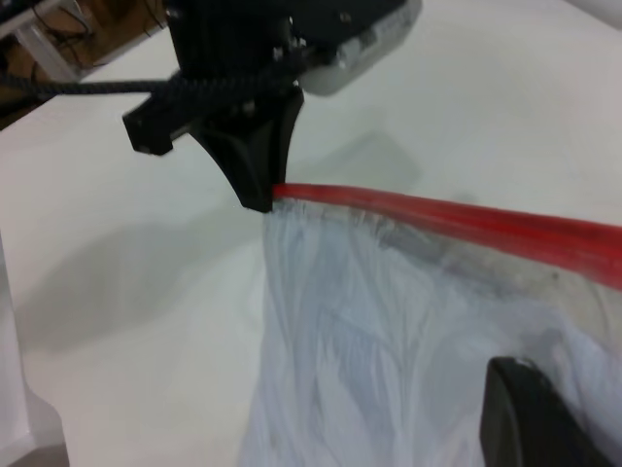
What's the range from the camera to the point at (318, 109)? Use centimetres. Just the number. 56.5
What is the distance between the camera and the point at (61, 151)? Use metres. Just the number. 0.672
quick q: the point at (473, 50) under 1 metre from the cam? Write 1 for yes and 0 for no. 1
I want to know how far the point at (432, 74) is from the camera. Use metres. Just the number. 0.540
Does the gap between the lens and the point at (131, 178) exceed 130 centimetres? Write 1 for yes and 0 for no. 0
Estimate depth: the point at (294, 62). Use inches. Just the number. 10.9
